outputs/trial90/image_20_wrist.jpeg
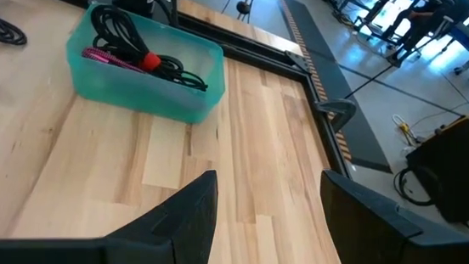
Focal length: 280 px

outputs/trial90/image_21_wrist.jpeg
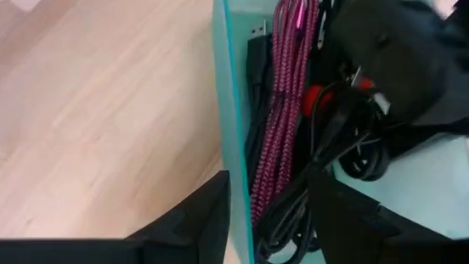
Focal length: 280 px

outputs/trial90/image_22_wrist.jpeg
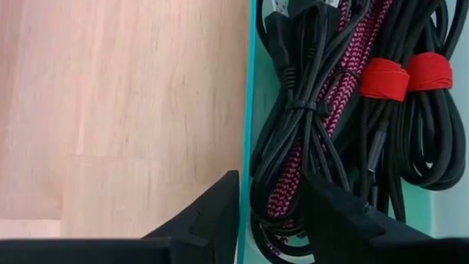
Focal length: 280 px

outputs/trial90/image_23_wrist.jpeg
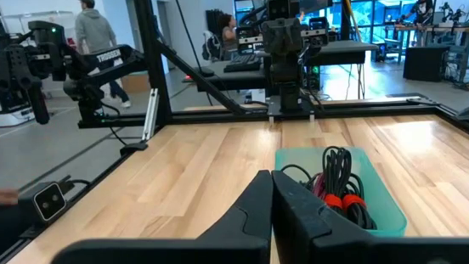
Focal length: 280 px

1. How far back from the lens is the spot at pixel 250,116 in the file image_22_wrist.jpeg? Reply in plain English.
About 15cm.
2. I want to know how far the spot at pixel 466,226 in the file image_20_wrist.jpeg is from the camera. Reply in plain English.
Depth: 212cm.
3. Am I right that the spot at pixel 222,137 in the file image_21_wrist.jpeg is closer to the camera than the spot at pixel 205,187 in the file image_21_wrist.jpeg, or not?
No
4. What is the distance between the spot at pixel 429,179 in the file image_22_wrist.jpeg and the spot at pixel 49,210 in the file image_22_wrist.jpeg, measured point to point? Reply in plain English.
roughly 19cm
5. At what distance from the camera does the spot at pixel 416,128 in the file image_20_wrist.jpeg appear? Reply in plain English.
Estimated at 292cm.
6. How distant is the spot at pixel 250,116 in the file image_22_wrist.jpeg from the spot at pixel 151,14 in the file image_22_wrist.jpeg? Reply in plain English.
Close to 8cm.
